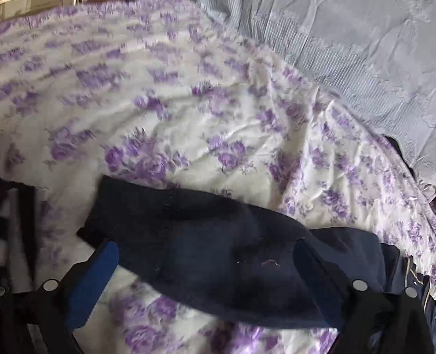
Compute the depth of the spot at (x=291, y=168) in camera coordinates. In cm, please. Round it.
24 centimetres.
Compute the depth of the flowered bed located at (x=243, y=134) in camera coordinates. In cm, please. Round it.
25 centimetres.
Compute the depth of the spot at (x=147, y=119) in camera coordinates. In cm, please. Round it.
21 centimetres.
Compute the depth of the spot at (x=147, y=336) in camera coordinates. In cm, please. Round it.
10 centimetres.
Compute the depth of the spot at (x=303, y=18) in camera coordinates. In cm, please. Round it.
45 centimetres.
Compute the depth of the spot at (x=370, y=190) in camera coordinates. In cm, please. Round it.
30 centimetres.
